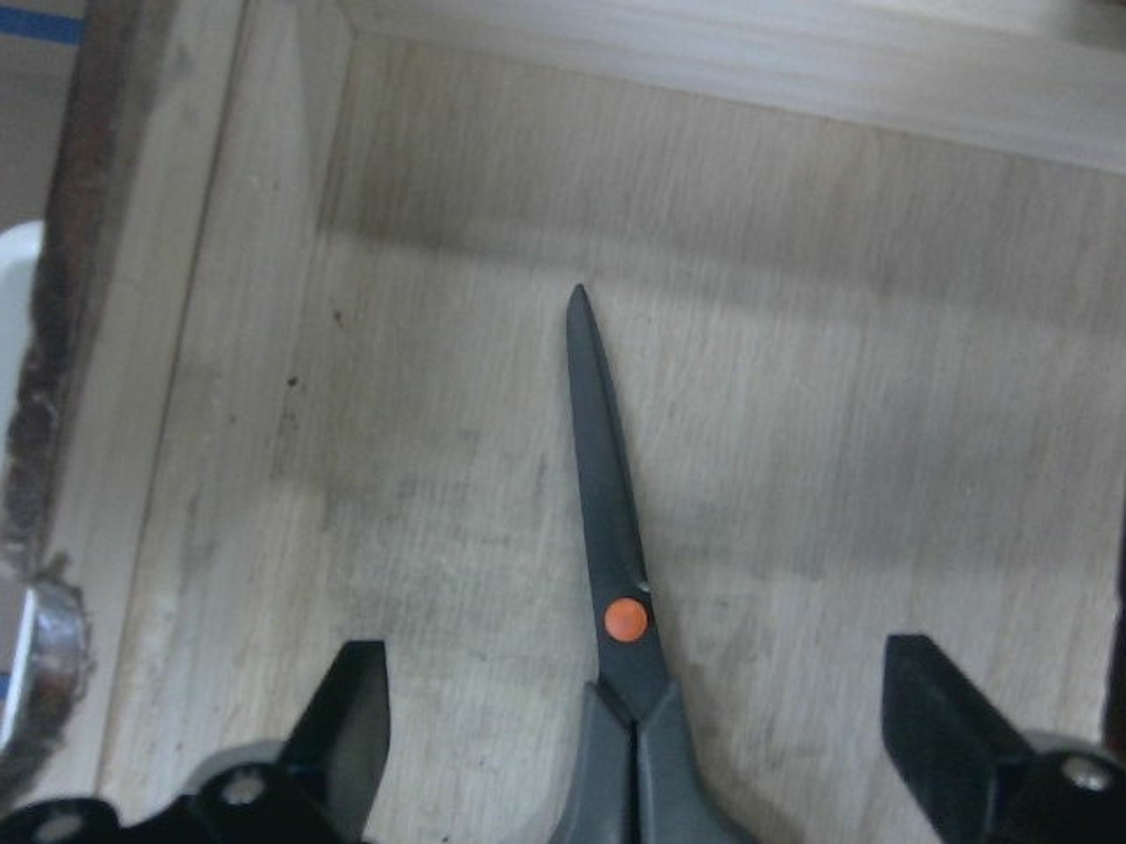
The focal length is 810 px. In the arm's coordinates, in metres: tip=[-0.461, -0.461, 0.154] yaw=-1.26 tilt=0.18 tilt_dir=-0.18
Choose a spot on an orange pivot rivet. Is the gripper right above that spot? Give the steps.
Orange pivot rivet: pixel (627, 619)
Going straight down, the gripper lands at: (614, 684)
Gap right in the image: about 0.003 m
Gap up in the image: about 0.015 m
Image right, in the arm's axes = (cos(yaw), sin(yaw)) = (cos(-1.26), sin(-1.26)) = (0.306, -0.952)
Image up, in the arm's axes = (-sin(yaw), cos(yaw)) = (0.952, 0.306)
Move = gap right * image right + gap up * image up = 0.003 * (0.306, -0.952) + 0.015 * (0.952, 0.306) = (0.015, 0.002) m
New position = tip + move = (-0.461, -0.461) + (0.015, 0.002) = (-0.446, -0.459) m
Length of the move = sqrt(0.015^2 + 0.002^2) = 0.015 m
Lined up (within 0.02 m)? 0.015 < 0.02, so yes
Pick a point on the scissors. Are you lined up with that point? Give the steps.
Scissors: pixel (639, 792)
Going straight down, the gripper lands at: (614, 684)
Gap right in the image: about 0.005 m
Gap up in the image: about -0.023 m
Image right, in the arm's axes = (cos(yaw), sin(yaw)) = (cos(-1.26), sin(-1.26)) = (0.306, -0.952)
Image up, in the arm's axes = (-sin(yaw), cos(yaw)) = (0.952, 0.306)
Move = gap right * image right + gap up * image up = 0.005 * (0.306, -0.952) + (-0.023) * (0.952, 0.306) = (-0.020, -0.012) m
New position = tip + move = (-0.461, -0.461) + (-0.020, -0.012) = (-0.481, -0.473) m
Length of the move = sqrt((-0.020)^2 + (-0.012)^2) = 0.023 m
Lined up (within 0.02 m)? 0.023 >= 0.02, so no
